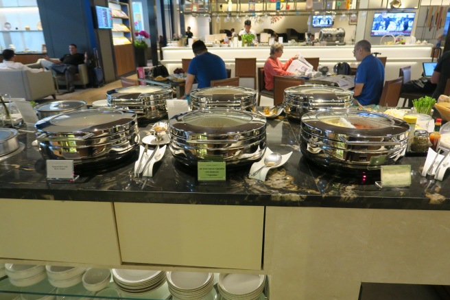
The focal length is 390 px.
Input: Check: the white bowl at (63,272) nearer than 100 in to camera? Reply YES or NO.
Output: YES
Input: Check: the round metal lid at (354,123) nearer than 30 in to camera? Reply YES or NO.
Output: NO
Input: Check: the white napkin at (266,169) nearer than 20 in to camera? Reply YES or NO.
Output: NO
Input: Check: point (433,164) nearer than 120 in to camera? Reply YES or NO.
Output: YES
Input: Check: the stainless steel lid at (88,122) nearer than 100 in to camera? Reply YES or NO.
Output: YES
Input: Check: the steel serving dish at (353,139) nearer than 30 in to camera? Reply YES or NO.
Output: NO
